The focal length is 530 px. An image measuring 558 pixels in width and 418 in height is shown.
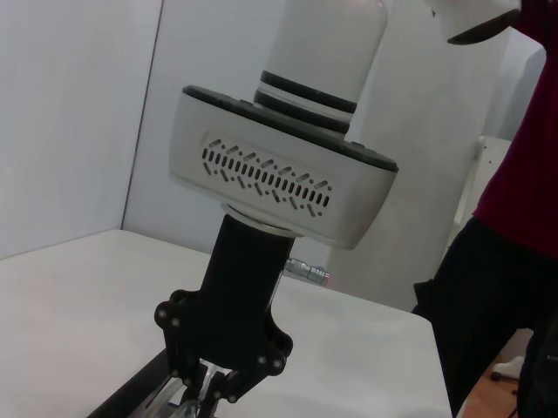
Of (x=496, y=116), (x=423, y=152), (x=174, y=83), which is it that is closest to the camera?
(x=174, y=83)

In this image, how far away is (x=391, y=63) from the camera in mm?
1691

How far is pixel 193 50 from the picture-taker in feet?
2.997

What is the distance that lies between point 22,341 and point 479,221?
0.840 m

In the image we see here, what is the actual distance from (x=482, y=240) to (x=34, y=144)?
786 millimetres

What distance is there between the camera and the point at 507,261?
0.976m

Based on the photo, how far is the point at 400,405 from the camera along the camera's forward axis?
0.522 metres

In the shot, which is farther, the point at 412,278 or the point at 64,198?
the point at 412,278

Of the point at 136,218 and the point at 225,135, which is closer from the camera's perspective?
the point at 225,135

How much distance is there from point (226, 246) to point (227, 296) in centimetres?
3.0

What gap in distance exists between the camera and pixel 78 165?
79.9cm

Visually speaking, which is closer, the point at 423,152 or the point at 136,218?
the point at 136,218

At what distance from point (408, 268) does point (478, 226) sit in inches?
30.92

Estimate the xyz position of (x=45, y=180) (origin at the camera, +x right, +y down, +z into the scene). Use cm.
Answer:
(-31.1, -4.2, 73.3)

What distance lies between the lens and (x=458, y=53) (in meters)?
1.668

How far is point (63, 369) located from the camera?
0.457m

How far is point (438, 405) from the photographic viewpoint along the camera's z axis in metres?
0.539

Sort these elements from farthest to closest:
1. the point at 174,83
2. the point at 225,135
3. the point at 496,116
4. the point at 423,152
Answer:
the point at 496,116 > the point at 423,152 > the point at 174,83 > the point at 225,135

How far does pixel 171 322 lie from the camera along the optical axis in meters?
0.318

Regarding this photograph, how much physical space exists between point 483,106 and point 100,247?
133.2cm

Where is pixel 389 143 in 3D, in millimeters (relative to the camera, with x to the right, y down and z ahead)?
(380, -222, 1738)

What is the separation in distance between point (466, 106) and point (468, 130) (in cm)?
7.5

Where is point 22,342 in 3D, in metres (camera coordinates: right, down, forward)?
(-0.227, 0.119, 0.485)
